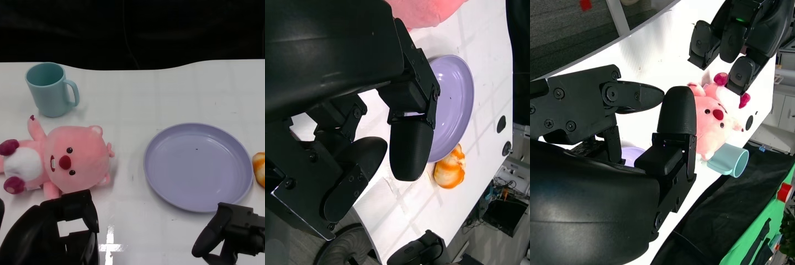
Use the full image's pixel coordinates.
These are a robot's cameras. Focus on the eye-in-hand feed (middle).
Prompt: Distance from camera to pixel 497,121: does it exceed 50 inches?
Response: no

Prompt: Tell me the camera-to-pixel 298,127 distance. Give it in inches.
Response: 9.9 inches

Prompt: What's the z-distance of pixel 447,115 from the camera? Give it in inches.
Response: 17.3 inches

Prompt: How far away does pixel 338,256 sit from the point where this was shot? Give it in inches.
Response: 51.5 inches

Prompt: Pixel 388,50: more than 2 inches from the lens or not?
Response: yes

